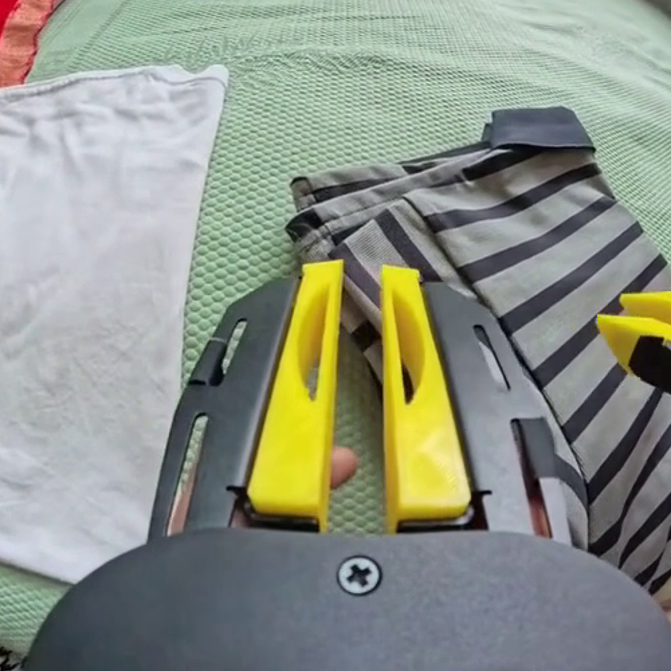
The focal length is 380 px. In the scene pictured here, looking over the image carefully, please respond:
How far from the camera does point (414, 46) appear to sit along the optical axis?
0.31m

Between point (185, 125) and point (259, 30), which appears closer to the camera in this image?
point (185, 125)

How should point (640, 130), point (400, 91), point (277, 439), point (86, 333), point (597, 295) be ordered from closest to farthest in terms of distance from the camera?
point (277, 439) < point (86, 333) < point (597, 295) < point (400, 91) < point (640, 130)

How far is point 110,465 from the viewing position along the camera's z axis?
188 mm

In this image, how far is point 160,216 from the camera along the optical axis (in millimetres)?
217

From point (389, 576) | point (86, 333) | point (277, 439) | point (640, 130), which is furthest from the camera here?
point (640, 130)

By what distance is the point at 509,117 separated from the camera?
260 millimetres

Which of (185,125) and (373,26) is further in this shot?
(373,26)

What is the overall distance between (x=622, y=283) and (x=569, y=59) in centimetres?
37.3

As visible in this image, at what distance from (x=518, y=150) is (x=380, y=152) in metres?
0.11

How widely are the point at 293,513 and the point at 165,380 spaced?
0.16 meters

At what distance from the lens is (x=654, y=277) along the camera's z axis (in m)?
0.25

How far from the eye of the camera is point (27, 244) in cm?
20.4

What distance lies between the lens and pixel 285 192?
0.24m

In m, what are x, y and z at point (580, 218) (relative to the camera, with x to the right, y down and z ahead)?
(0.197, -0.091, 0.254)

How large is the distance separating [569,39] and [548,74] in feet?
0.64

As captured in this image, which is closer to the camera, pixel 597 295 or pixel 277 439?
pixel 277 439

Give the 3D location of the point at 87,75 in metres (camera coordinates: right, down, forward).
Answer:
(-0.231, -0.223, 0.247)

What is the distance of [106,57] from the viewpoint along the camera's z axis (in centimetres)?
27.3

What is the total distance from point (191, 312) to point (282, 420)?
0.15 m

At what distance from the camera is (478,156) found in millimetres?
250

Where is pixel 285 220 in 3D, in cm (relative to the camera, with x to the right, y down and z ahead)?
(-3.3, -7.2, 23.2)

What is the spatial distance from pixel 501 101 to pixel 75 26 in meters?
0.50
